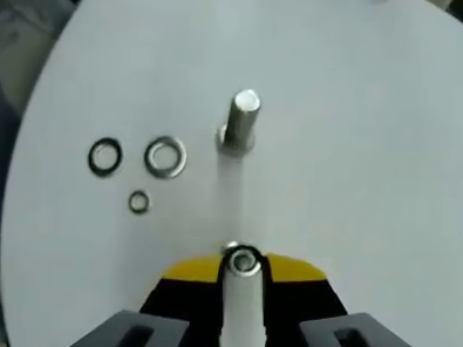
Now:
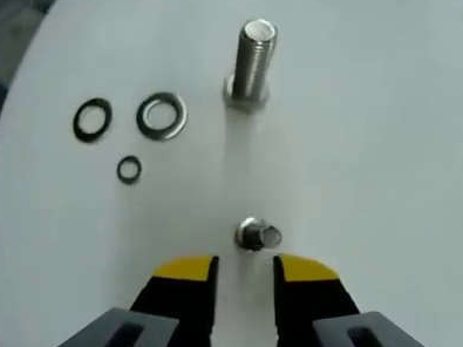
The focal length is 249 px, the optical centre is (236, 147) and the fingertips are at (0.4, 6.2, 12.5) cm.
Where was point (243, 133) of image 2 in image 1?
[234, 173]
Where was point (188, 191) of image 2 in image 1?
[188, 221]
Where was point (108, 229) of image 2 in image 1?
[120, 250]
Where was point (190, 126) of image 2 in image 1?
[189, 166]
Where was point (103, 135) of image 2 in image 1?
[115, 171]
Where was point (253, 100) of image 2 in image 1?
[242, 148]
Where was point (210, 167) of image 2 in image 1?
[207, 203]
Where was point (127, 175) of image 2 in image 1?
[137, 207]
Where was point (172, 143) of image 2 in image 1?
[175, 181]
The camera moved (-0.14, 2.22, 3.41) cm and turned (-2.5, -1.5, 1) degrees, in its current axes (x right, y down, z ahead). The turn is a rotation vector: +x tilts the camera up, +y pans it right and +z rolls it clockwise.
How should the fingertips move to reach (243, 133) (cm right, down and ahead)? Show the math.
Same point in image 1: (234, 173)
Lens distortion: small
Without the rotation = (234, 173) rotated by (2.5, 1.5, -1) degrees = (241, 162)
Disparity in y = 162 − 133 = 29 px
Pixels from centre = 162 − 147 = 15 px
Depth = (focal length × move down − pixels from centre × move ahead) / disparity = (249 × 2.22 − 15 × 3.41) / 29 = (552.78 − 51.15) / 29 = 501.63 / 29 = 17.3 cm
Right of the camera = (x − centre x) × depth / focal length = (243 − 236) × 17.3 / 249 = 0.5 cm
Down from the camera = (y − centre y) × depth / focal length = (133 − 147) × 17.3 / 249 = -1.0 cm
From the fingertips = (right, down, depth) − fingertips = (0.5, -1.0, 17.3) − (0.4, 6.2, 12.5) = (0.1, -7.2, 4.8) cm
Between the fingers? no
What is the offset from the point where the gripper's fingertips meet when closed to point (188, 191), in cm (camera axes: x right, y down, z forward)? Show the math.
Same point in image 1: (188, 221)
Lens distortion: too large to triangulate
Depth ≈ 15.1 cm
Right of the camera ≈ -3.0 cm
Down from the camera ≈ 2.8 cm
From the fingertips = (right, down, depth) − fingertips = (-3.0, 2.8, 15.1) − (0.4, 6.2, 12.5) = (-3.4, -3.4, 2.6) cm
Between the fingers? no
